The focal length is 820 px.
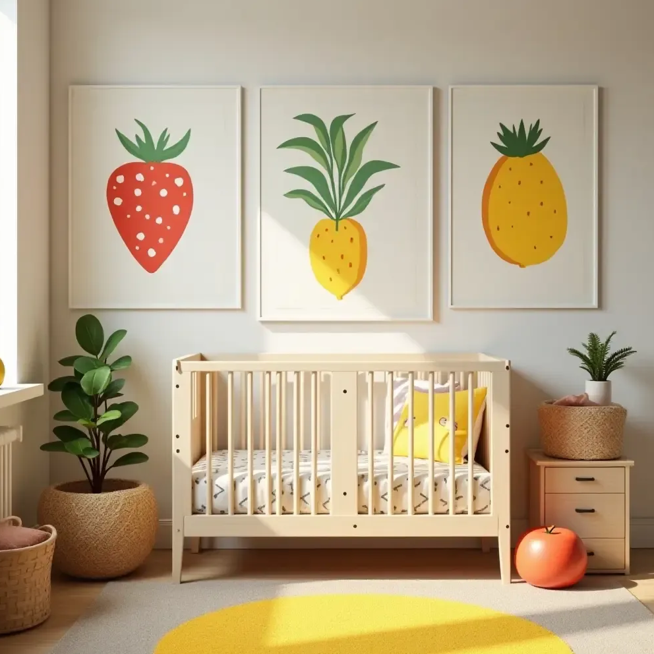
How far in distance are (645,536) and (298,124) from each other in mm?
2253

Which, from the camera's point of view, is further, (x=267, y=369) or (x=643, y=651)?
(x=267, y=369)

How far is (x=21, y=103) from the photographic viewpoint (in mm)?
3135

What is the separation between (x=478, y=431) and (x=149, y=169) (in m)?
1.72

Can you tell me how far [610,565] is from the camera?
9.90 feet

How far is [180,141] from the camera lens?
11.2 ft

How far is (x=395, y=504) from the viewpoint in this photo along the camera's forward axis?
287 cm

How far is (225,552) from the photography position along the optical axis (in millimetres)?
3343

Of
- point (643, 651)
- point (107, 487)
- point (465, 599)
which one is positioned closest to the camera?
point (643, 651)

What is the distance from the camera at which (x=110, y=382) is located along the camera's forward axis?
125 inches

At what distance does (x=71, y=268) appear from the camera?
342cm

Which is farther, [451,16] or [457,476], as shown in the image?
[451,16]

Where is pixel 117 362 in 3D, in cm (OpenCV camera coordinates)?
(-84, 14, 327)

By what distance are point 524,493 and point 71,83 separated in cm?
257

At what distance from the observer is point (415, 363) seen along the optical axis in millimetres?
2833

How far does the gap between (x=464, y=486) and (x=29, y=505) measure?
1729 millimetres

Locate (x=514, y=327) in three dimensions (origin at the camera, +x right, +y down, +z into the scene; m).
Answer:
(0.79, 0.00, 3.44)

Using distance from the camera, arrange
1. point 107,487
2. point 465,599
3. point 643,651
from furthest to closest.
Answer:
point 107,487 → point 465,599 → point 643,651

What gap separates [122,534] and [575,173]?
7.55 feet

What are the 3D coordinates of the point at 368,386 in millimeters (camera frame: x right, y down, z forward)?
(156, 225, 3089)

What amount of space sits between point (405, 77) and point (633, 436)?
1.79 m

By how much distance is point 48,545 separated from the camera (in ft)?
8.32
